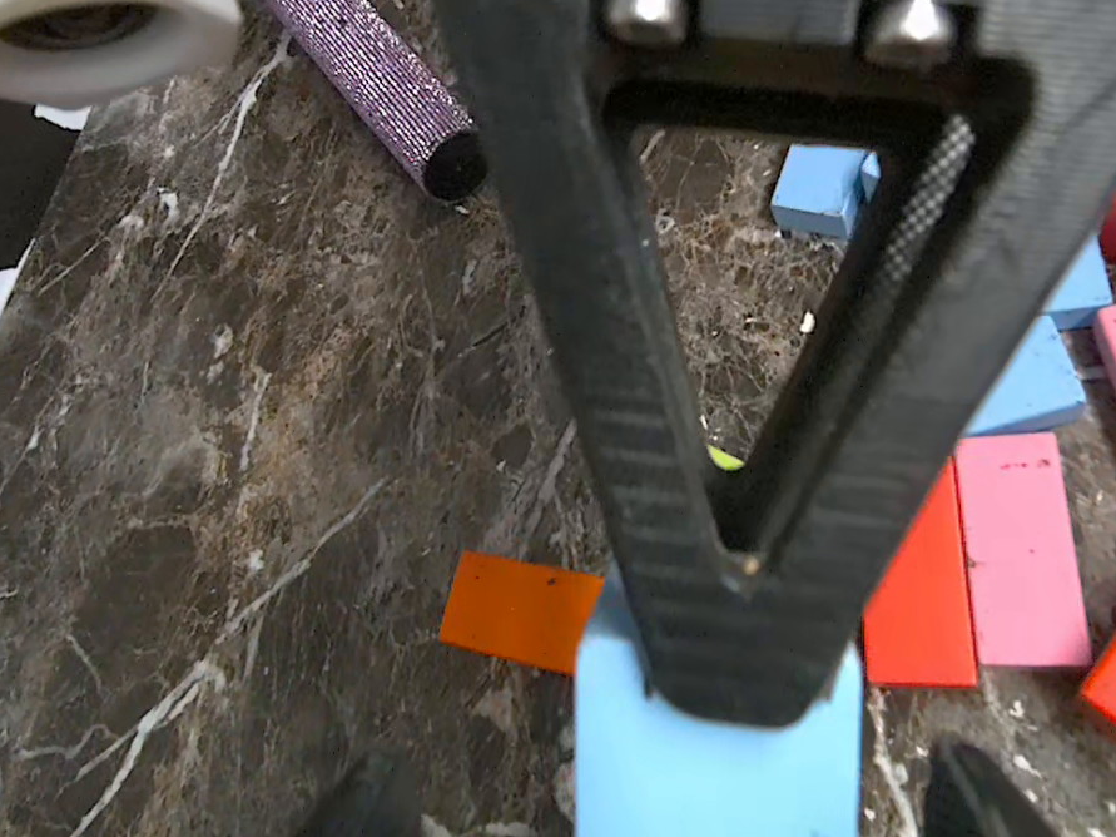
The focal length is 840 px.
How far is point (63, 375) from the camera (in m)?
0.428
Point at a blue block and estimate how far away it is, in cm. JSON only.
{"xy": [714, 808], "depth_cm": 8.7}
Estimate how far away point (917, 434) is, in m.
0.073
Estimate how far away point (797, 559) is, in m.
0.078
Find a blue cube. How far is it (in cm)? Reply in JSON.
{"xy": [814, 203], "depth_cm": 30.8}
